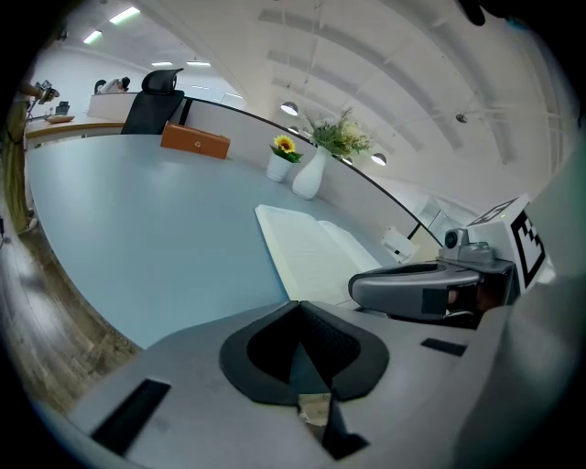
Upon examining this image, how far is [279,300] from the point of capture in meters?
0.119

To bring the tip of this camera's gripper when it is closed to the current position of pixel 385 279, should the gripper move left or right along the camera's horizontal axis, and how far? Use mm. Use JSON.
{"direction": "right", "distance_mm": 60}

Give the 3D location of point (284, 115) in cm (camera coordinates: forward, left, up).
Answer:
(410.6, 40.9, 428.5)

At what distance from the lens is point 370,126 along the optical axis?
3575 mm

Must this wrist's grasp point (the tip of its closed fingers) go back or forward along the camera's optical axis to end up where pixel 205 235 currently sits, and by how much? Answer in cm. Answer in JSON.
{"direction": "forward", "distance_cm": 2.2}

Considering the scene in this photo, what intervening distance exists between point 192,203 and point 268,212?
0.398ft

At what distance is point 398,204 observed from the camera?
819mm

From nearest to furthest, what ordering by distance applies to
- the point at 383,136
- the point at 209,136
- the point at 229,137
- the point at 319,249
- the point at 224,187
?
the point at 319,249
the point at 224,187
the point at 209,136
the point at 229,137
the point at 383,136

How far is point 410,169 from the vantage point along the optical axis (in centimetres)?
362.9

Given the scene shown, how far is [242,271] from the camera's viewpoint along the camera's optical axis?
12.2 cm

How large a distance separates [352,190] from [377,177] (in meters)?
5.169

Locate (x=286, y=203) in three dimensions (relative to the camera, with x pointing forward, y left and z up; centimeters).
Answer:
(35.6, 2.5, 7.9)

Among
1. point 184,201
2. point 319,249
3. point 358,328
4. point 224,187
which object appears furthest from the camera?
point 224,187

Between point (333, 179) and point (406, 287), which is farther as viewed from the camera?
point (333, 179)

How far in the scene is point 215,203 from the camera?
0.627 ft

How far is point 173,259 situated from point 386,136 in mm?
5668

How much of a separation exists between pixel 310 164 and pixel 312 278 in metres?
0.447

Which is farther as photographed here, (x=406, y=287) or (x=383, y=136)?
(x=383, y=136)

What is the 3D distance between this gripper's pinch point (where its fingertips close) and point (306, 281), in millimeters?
42

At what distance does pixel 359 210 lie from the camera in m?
0.832

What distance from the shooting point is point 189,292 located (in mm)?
81

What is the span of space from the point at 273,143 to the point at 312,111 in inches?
200.08

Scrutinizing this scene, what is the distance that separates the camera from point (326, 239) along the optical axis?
26.5 cm

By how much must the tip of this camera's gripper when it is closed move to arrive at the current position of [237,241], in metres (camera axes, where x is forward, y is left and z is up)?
(0.043, 0.075, 0.045)

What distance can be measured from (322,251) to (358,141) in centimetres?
41.8

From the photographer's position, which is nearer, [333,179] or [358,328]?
[358,328]

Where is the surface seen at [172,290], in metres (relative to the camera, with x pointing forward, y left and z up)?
(0.074, 0.086, -0.040)
